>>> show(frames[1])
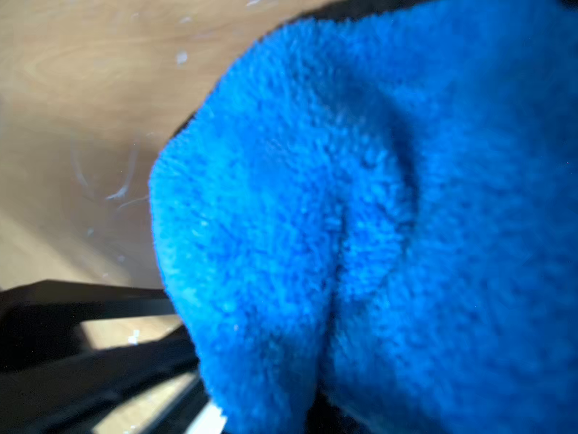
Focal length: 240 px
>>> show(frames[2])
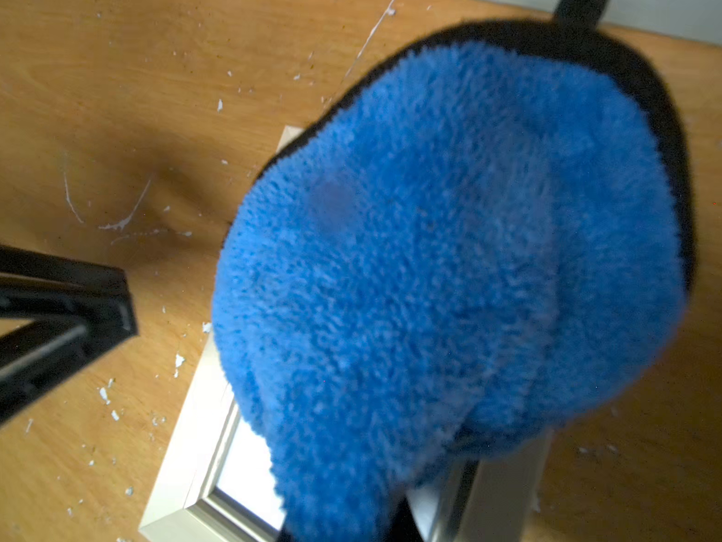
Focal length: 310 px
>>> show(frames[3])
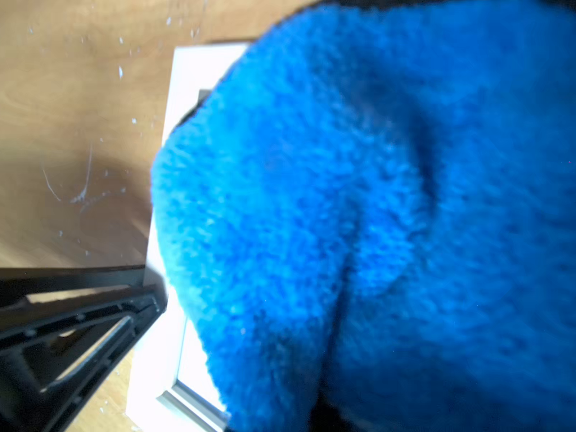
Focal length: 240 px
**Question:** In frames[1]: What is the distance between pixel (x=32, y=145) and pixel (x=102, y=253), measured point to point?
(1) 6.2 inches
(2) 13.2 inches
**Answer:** 1

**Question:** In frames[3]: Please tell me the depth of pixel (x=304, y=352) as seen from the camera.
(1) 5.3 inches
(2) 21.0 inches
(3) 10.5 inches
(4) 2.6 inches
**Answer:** 4

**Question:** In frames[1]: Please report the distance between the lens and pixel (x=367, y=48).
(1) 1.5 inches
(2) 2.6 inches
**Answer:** 2

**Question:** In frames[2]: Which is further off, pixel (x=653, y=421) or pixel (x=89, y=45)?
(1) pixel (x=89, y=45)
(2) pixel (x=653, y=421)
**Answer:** 1

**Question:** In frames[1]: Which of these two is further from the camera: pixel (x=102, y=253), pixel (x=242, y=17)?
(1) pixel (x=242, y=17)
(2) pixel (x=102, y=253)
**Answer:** 2

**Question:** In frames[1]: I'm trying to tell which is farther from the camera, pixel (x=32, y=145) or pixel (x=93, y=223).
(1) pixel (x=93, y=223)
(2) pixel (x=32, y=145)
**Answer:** 2

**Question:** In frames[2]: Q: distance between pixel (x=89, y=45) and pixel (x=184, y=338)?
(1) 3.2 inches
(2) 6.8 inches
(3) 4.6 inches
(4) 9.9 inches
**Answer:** 4

